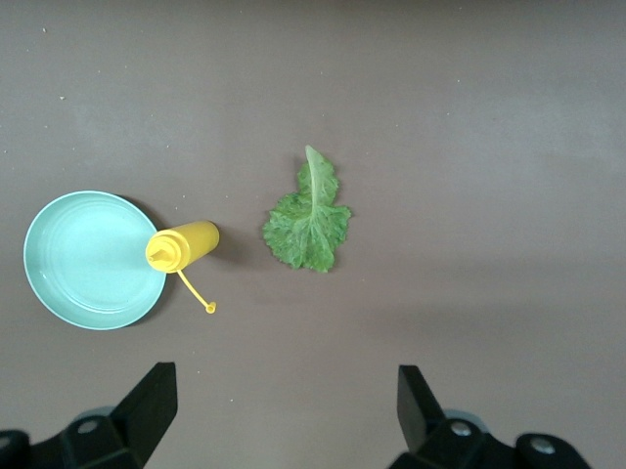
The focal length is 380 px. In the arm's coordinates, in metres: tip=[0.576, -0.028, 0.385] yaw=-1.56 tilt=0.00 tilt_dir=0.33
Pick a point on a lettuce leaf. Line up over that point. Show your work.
Lettuce leaf: at (305, 229)
Going straight down, the gripper lands at: (305, 248)
Gap right in the image ≈ 0.000 m
Gap up in the image ≈ 0.028 m
Image right, in the arm's axes = (cos(yaw), sin(yaw)) = (cos(-1.56), sin(-1.56)) = (0.011, -1.000)
Image up, in the arm's axes = (-sin(yaw), cos(yaw)) = (1.000, 0.011)
Move = gap right × image right + gap up × image up = 0.000 × (0.011, -1.000) + 0.028 × (1.000, 0.011) = (0.028, 0.000) m
New position = tip + move = (0.576, -0.028) + (0.028, 0.000) = (0.604, -0.028) m
Distance to move = √(0.028² + 0.000²) = 0.028 m
Already lined up (within 0.02 m)? 0.028 ≥ 0.02, so no
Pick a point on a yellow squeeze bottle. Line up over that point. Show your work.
Yellow squeeze bottle: at (172, 248)
Going straight down, the gripper lands at: (305, 248)
Gap right in the image ≈ -0.135 m
Gap up in the image ≈ 0.023 m
Image right, in the arm's axes = (cos(yaw), sin(yaw)) = (cos(-1.56), sin(-1.56)) = (0.011, -1.000)
Image up, in the arm's axes = (-sin(yaw), cos(yaw)) = (1.000, 0.011)
Move = gap right × image right + gap up × image up = -0.135 × (0.011, -1.000) + 0.023 × (1.000, 0.011) = (0.022, 0.135) m
New position = tip + move = (0.576, -0.028) + (0.022, 0.135) = (0.598, 0.107) m
Distance to move = √(0.022² + 0.135²) = 0.137 m
Already lined up (within 0.02 m)? 0.137 ≥ 0.02, so no
